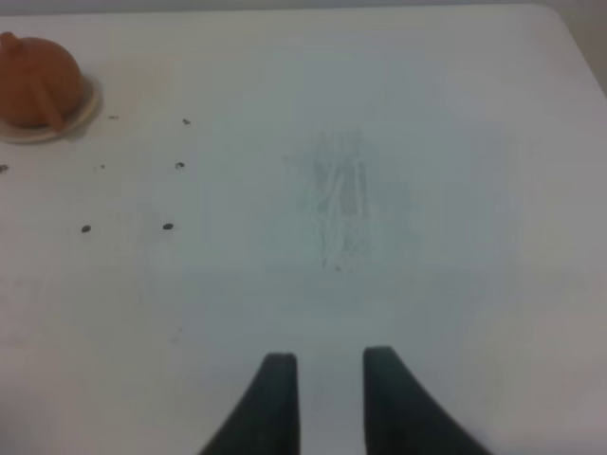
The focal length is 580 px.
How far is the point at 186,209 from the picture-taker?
0.479 meters

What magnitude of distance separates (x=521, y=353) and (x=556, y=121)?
0.844ft

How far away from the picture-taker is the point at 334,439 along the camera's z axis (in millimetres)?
358

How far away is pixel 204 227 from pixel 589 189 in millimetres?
324

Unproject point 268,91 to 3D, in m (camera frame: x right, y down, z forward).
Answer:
(-0.037, -0.138, 0.580)

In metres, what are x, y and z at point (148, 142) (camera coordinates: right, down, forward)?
(-0.143, -0.078, 0.527)

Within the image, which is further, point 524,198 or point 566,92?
point 566,92

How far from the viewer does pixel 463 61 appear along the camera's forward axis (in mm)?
612

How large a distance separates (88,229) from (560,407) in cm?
36.5

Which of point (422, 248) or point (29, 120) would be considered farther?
point (29, 120)

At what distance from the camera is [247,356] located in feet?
1.292

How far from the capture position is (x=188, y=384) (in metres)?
0.381

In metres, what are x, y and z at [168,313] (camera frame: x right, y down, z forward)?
(-0.098, 0.061, 0.416)

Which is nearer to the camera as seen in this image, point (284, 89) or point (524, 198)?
point (524, 198)

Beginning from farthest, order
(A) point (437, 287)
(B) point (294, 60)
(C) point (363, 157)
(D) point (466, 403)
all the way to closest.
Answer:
1. (B) point (294, 60)
2. (C) point (363, 157)
3. (A) point (437, 287)
4. (D) point (466, 403)

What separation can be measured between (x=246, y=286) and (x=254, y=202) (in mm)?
85

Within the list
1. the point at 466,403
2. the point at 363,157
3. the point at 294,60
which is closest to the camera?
the point at 466,403

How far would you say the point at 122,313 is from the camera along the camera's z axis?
416 millimetres

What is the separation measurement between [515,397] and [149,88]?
1.418 ft

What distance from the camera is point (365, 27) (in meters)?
0.654

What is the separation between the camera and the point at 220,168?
510 millimetres

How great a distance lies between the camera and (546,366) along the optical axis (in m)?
0.389

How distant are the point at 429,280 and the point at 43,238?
0.301 m
